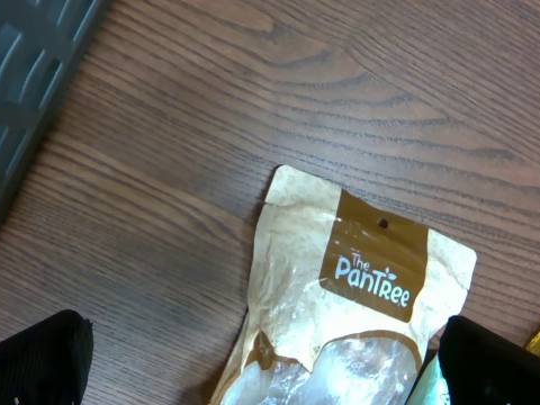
**i need the depth for the surface at [10, 261]**
About 22 cm from the camera.

**Does the surface at [507, 194] sit beyond the 10 cm mark from the camera?**
yes

**What's the range from the camera to the surface at [471, 87]?**
It's about 25 cm away.

**Compute the depth of the surface at [522, 30] in camera coordinates.**
I'd say 25 cm.

**From this vantage point, how far off is the surface at [333, 233]?**
It's roughly 22 cm from the lens.

**Estimate the camera's range to the surface at [410, 352].**
Close to 23 cm.

**How far from the camera would you say the surface at [138, 307] is?**
The surface at [138, 307] sits about 23 cm away.

